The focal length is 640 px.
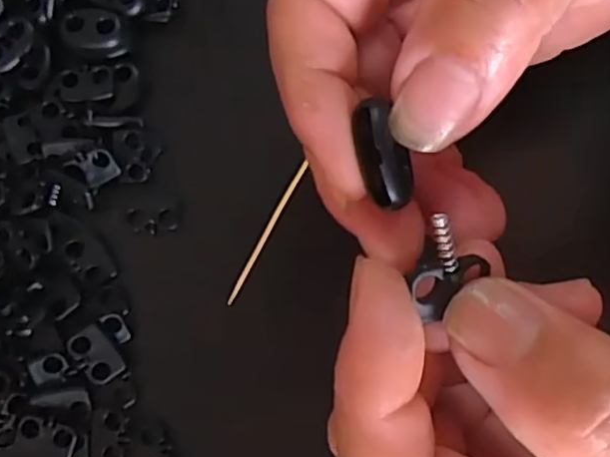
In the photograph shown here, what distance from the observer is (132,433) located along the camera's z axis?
0.205 m

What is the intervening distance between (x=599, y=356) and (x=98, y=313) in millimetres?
156

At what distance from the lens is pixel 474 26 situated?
109 mm

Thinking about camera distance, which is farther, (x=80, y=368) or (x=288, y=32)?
(x=80, y=368)

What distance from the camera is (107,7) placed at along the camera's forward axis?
22.1cm

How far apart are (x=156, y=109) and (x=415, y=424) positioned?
0.158 metres

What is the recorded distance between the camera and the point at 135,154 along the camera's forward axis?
0.709 ft

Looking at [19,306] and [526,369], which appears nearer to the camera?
[526,369]

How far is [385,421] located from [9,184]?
0.522 feet

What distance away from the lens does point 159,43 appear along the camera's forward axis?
0.235 metres

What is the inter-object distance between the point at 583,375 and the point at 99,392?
0.153 meters

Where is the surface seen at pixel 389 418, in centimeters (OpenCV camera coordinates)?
(1.4, 3.1, 10.6)

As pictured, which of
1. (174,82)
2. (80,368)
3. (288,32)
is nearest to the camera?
(288,32)

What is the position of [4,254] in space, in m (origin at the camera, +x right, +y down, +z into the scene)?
(-0.095, 0.008, 0.211)

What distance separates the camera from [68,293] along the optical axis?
0.689 feet

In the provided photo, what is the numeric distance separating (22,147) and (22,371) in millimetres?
72

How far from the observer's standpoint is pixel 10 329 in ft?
0.675

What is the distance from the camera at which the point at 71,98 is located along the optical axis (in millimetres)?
218

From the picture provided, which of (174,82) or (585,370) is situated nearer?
(585,370)

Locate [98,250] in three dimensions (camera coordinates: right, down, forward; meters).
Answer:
(-0.067, 0.007, 0.214)

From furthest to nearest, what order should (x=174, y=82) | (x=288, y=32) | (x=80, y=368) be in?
(x=174, y=82) > (x=80, y=368) > (x=288, y=32)

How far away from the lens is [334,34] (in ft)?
0.407
